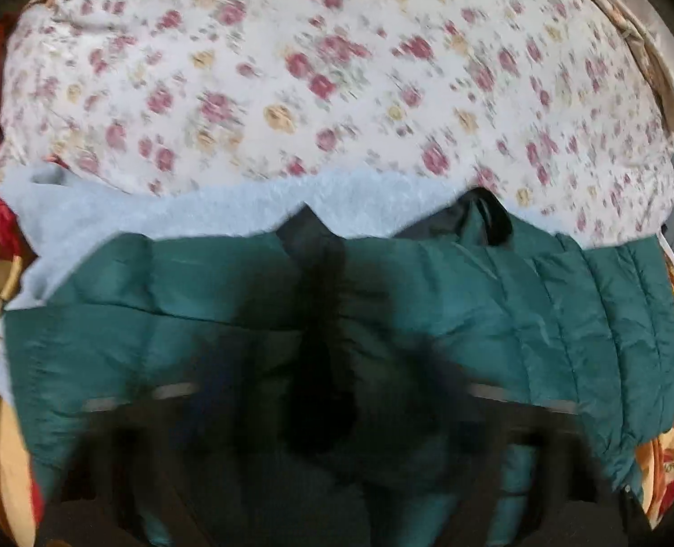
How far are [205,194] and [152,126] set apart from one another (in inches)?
3.87

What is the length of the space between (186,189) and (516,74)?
14.07 inches

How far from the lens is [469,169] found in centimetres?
23.0

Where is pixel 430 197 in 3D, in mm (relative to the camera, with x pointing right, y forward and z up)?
(75, 208, 61)

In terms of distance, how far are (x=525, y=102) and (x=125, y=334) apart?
38.9 centimetres

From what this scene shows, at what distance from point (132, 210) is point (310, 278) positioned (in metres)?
0.15

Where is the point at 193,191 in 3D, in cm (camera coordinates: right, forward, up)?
(-12.1, 20.4, 6.9)

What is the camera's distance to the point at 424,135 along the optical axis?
0.21 meters

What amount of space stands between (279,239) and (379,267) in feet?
0.23

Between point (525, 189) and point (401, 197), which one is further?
point (525, 189)

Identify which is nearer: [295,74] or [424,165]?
[295,74]

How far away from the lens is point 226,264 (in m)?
0.14

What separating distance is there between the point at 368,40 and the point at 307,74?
0.07 m

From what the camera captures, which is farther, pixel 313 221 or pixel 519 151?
pixel 519 151

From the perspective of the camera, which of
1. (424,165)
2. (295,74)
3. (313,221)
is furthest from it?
(424,165)

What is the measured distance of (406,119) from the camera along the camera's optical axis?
209 mm

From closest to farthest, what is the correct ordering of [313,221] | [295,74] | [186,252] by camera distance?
[186,252]
[313,221]
[295,74]

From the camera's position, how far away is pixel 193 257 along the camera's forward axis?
133mm

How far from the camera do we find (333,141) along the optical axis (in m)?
0.21

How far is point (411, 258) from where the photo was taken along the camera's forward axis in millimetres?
129

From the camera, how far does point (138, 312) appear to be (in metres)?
0.10

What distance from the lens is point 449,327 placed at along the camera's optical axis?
0.12 metres

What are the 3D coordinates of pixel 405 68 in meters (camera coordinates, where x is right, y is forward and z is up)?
(0.062, 0.191, 0.181)
